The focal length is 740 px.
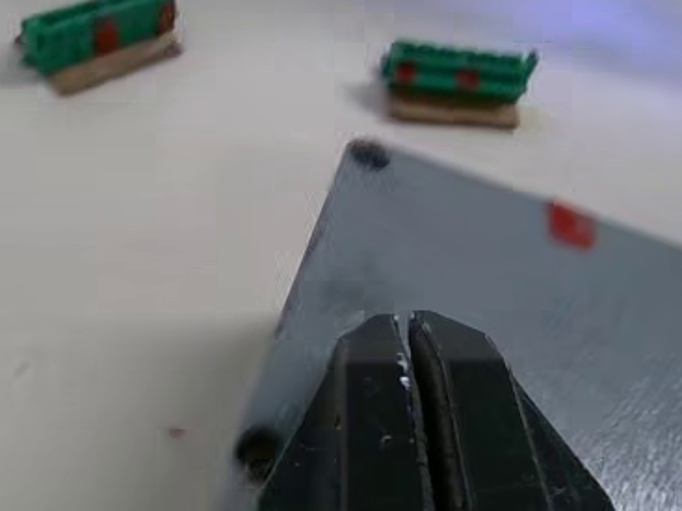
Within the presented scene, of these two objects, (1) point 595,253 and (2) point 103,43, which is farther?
(2) point 103,43

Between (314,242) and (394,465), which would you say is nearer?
(394,465)

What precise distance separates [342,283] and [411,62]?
11.8 cm

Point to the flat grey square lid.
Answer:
(558, 376)

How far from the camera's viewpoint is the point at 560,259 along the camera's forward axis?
0.129 meters

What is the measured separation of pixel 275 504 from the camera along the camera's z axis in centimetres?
6.2

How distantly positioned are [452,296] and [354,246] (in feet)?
0.059

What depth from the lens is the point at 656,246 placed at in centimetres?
13.6

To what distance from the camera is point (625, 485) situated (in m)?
0.102

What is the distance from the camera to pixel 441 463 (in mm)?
66

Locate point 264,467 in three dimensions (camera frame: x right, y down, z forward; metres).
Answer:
(-0.009, 0.024, 0.081)

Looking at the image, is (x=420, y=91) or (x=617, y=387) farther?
(x=420, y=91)

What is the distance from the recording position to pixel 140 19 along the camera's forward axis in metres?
0.207

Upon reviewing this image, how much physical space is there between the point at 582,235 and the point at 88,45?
142mm

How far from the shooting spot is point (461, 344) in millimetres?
91

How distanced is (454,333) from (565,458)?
1.22 inches

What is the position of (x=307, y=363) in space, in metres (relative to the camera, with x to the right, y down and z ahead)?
(-0.005, 0.015, 0.098)

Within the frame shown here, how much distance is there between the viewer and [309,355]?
100 millimetres
